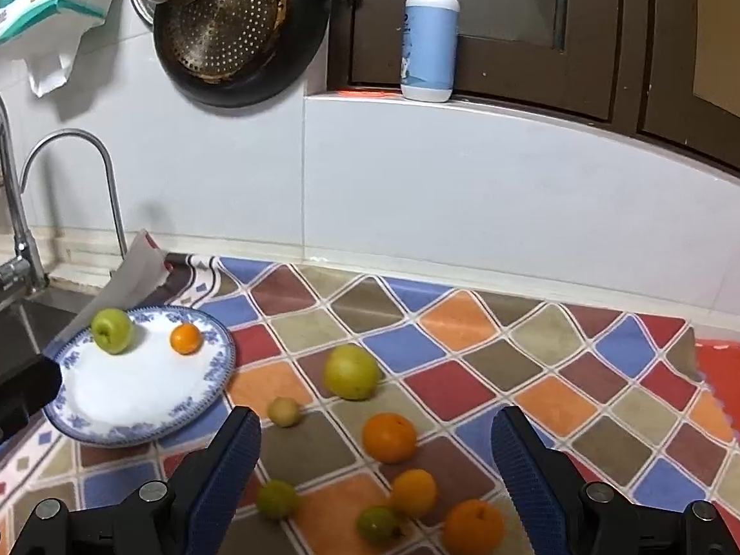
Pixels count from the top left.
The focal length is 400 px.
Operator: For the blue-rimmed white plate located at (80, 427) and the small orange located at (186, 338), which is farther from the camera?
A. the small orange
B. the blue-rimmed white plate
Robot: A
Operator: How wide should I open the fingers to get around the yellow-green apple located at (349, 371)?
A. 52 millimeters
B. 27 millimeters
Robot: A
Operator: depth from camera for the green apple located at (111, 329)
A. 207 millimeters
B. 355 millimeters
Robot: B
